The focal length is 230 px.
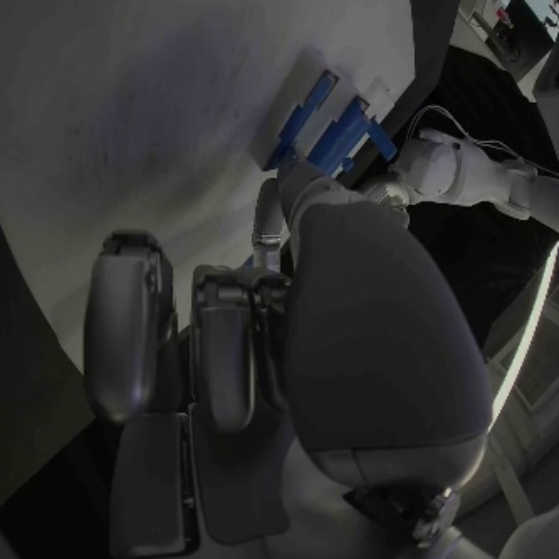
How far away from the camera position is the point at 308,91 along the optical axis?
0.09 metres

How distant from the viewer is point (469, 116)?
2.614 ft

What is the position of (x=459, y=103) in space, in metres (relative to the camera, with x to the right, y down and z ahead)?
(0.955, -0.735, 0.800)

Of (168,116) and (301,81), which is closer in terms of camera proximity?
(168,116)

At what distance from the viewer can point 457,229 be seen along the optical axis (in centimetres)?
87.8

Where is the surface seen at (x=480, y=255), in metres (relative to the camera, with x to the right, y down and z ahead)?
(1.021, -0.063, 0.860)

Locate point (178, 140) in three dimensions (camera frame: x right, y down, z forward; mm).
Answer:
(-39, -40, 74)

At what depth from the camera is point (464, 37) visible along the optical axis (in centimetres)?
72.7

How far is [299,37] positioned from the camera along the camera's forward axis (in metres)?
0.07

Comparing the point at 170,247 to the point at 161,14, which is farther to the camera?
the point at 170,247

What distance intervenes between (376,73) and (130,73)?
0.18 meters

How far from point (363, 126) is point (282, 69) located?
0.206ft

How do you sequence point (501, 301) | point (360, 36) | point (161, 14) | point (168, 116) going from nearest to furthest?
point (161, 14) < point (168, 116) < point (360, 36) < point (501, 301)

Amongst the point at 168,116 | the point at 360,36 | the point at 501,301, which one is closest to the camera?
the point at 168,116

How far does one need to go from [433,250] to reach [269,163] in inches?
44.11

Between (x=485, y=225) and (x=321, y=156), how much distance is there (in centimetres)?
122.7

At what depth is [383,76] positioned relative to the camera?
158 millimetres

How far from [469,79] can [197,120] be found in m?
1.51

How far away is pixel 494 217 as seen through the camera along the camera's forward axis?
2.605ft

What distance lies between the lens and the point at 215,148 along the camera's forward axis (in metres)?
0.09

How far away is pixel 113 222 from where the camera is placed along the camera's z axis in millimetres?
75

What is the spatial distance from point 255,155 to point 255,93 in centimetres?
4.0

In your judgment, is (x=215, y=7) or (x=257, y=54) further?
(x=257, y=54)
